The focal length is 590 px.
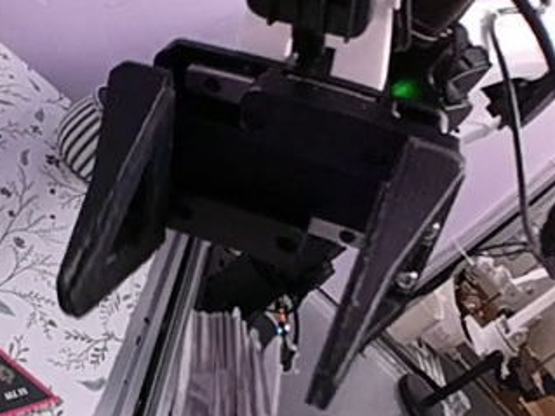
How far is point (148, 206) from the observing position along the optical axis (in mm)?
193

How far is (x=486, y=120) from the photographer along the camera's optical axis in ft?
1.65

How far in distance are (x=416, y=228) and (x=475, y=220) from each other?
2.370ft

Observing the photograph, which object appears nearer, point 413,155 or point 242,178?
point 413,155

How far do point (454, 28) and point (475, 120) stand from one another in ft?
0.81

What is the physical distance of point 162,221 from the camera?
0.695 feet

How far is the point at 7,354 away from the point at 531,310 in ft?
4.06

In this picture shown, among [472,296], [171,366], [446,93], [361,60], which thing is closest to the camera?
[361,60]

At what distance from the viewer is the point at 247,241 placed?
218 millimetres

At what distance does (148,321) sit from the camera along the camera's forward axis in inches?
20.08

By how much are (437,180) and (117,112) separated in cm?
9.6

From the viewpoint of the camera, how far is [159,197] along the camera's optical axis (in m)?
0.20

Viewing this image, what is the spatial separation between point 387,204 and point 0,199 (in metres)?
0.40

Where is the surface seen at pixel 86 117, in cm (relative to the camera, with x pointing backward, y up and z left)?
(-55.0, 9.0, 18.3)

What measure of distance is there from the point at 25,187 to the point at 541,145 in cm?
66.3

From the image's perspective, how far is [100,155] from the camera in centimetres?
16.3

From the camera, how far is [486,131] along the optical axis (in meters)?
0.49

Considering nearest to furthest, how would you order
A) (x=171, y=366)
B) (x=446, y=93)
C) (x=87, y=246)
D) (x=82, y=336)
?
1. (x=87, y=246)
2. (x=446, y=93)
3. (x=82, y=336)
4. (x=171, y=366)

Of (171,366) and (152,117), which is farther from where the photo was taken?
(171,366)

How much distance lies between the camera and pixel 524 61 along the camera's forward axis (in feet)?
1.32

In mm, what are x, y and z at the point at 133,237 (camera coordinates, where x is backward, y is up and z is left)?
(-184, -9, 46)

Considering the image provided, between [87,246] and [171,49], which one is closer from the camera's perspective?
[87,246]

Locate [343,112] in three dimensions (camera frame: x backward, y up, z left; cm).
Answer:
(-18.4, 3.0, -2.1)
